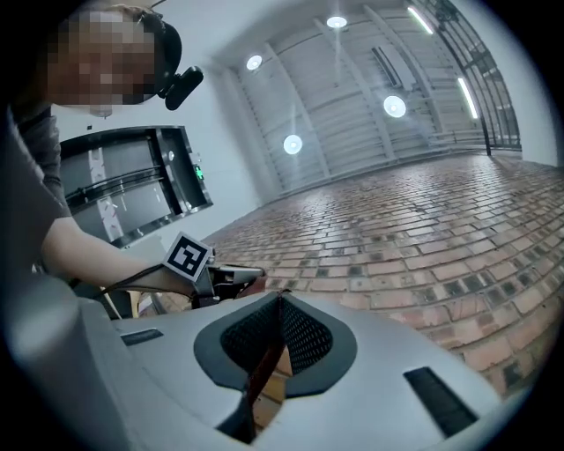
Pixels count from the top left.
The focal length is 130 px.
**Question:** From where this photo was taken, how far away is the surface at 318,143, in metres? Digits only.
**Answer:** 3.638

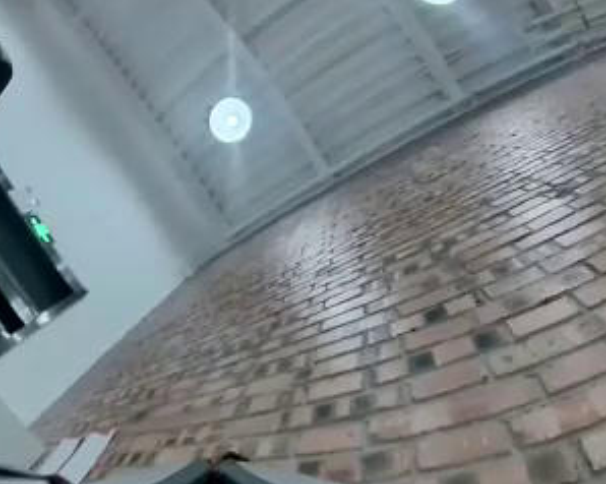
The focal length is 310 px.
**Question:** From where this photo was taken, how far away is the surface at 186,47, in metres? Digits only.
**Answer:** 4.107

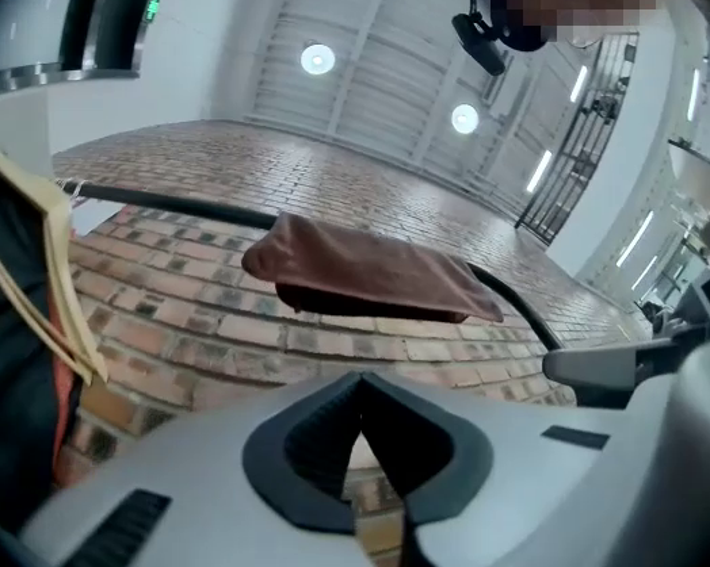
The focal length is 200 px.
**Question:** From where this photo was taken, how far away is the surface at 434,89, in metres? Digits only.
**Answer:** 3.035

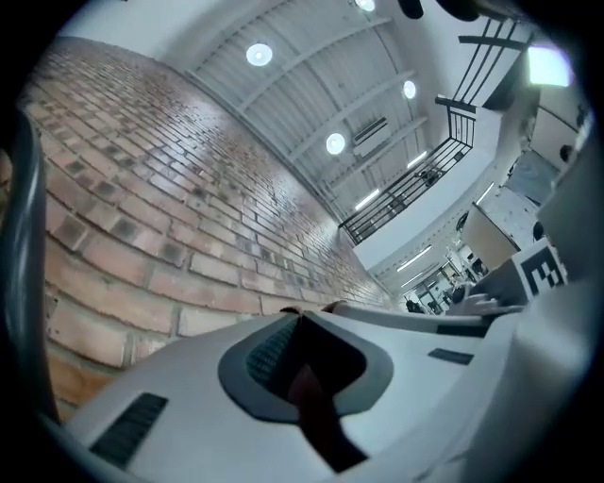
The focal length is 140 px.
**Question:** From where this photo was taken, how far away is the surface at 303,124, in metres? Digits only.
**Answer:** 3.450

